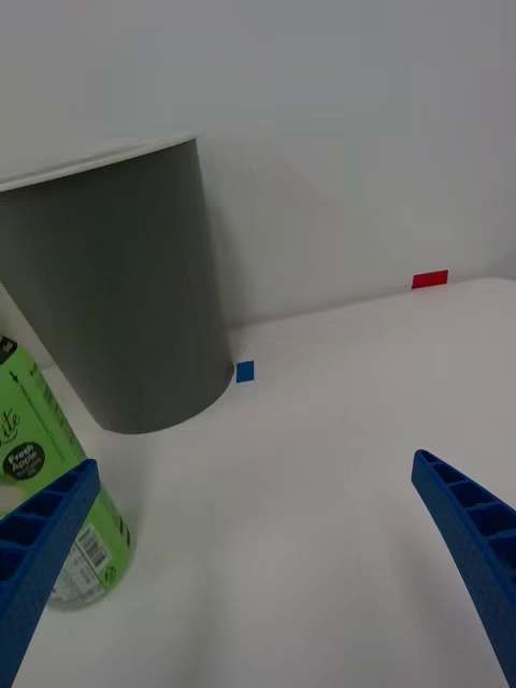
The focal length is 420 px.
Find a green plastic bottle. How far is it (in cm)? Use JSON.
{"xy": [34, 438], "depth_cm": 20.4}
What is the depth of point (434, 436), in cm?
31.6
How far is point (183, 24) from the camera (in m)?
0.38
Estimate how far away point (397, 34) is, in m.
0.40
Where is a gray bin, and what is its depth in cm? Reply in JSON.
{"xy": [123, 281], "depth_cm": 30.7}
